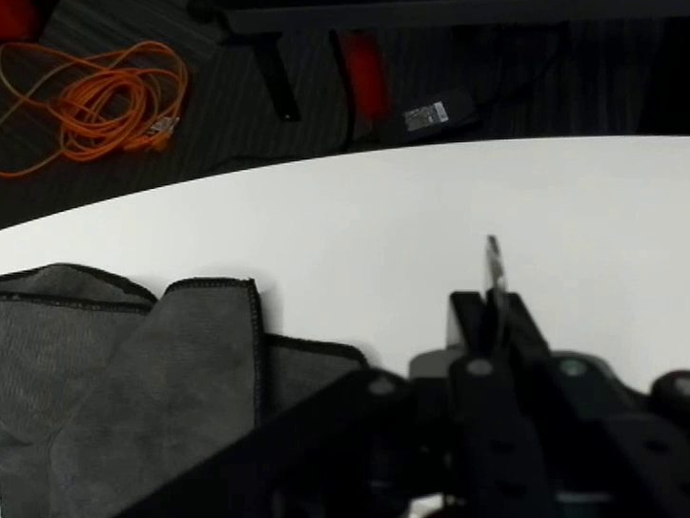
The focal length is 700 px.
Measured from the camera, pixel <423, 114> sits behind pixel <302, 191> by 98.9 cm.
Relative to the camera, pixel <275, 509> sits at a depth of 9.4 cm.
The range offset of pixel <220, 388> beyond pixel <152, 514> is 23.9 cm.
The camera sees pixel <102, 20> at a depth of 171.0 cm.
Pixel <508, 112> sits 138.0 cm from the camera.
